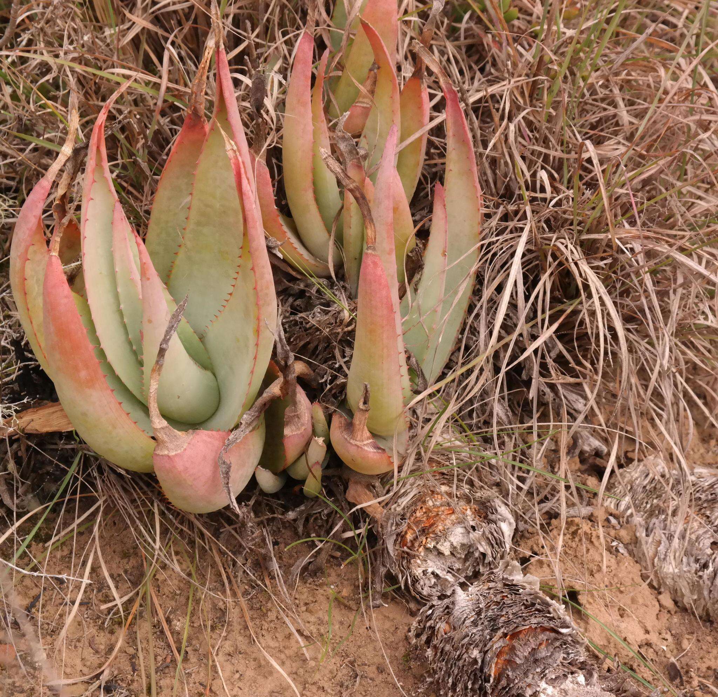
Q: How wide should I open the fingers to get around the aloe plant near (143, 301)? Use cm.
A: roughly 18.5 cm
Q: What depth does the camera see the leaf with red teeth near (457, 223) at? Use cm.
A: roughly 84.4 cm
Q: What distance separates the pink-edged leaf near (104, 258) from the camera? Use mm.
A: roughly 738 mm
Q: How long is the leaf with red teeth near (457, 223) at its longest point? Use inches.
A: roughly 10.7 in
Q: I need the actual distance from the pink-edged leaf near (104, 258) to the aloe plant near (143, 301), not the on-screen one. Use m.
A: roughly 0.072 m
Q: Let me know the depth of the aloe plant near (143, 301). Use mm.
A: roughly 689 mm
